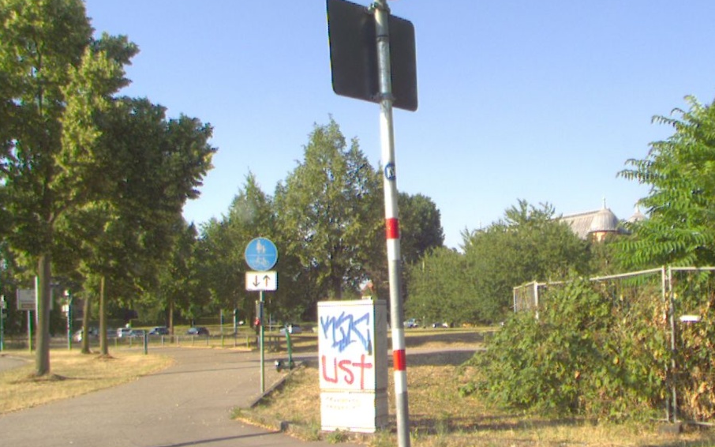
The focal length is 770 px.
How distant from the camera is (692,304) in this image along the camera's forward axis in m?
9.30

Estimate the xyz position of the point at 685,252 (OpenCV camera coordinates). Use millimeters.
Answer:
(4637, 374, 10676)

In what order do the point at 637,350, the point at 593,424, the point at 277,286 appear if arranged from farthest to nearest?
the point at 277,286, the point at 593,424, the point at 637,350

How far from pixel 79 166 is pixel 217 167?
2.95 metres

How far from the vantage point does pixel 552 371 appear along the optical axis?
38.3 feet

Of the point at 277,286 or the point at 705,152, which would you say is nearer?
the point at 705,152

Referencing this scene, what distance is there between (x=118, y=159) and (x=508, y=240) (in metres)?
44.3

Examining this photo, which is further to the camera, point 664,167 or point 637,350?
point 664,167

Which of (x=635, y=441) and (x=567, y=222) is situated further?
(x=567, y=222)

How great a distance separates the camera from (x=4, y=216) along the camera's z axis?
60.8 feet

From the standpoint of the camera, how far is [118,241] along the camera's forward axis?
2824 centimetres

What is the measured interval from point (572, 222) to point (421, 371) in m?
45.0

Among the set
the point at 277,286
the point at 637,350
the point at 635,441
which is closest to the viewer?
the point at 635,441

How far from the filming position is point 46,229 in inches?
739

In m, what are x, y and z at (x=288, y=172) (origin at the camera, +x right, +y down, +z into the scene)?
(-2.74, -1.91, 32.32)

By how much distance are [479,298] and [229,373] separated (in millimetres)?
44445

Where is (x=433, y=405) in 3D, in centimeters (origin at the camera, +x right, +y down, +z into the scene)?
(123, 282, 1221)

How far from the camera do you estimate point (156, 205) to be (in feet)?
61.6

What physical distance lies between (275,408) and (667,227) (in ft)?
20.7

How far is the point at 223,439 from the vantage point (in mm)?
9199

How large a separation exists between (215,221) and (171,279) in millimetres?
12455

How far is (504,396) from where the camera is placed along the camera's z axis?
11.7 m

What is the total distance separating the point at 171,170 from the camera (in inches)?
722
